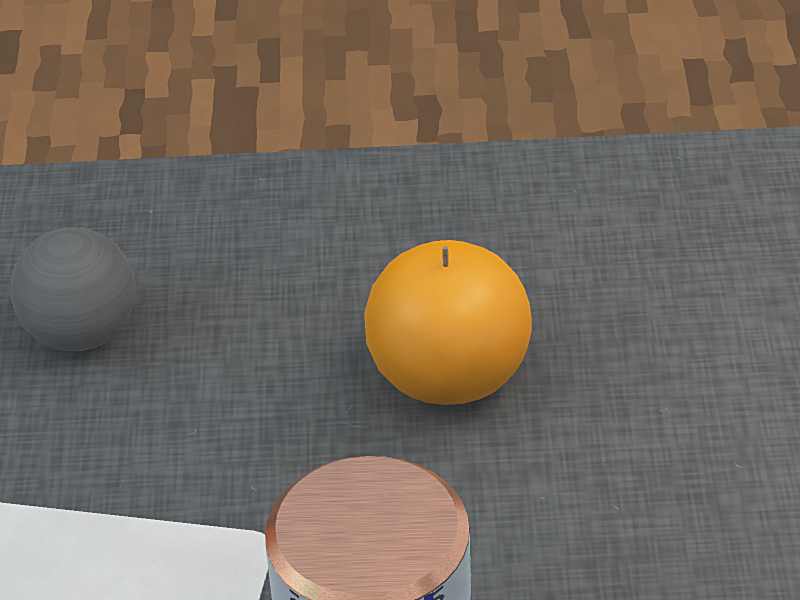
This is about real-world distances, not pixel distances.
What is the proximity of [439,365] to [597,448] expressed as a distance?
0.08 meters

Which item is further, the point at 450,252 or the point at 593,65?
the point at 593,65

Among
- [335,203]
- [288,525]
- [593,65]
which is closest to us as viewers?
[288,525]

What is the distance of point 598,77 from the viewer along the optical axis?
8.748 ft

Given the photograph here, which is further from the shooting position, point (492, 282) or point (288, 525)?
point (492, 282)

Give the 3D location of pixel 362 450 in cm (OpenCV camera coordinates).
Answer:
(-1.6, 6.6, 100.0)

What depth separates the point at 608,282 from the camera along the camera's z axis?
107.3cm

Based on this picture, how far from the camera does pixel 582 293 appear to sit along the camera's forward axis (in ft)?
3.51

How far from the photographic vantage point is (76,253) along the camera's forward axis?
1019 millimetres

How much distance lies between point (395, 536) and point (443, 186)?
344mm

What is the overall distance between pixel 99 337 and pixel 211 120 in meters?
1.62

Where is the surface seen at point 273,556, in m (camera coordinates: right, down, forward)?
(-0.045, 0.092, 0.815)

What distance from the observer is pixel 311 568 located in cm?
80.7

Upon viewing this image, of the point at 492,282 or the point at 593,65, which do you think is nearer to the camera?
the point at 492,282

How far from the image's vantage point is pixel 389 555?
0.81 m

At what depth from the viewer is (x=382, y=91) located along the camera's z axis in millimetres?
2663

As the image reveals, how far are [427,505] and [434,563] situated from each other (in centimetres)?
2.8

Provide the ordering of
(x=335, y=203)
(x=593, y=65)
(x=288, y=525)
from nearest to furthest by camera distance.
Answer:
(x=288, y=525) → (x=335, y=203) → (x=593, y=65)

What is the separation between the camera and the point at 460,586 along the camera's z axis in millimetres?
821

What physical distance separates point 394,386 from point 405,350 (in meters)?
0.05

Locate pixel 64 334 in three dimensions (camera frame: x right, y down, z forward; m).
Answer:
(-0.151, 0.015, 1.023)

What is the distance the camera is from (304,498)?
0.83 metres

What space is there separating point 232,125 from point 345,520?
1834 millimetres
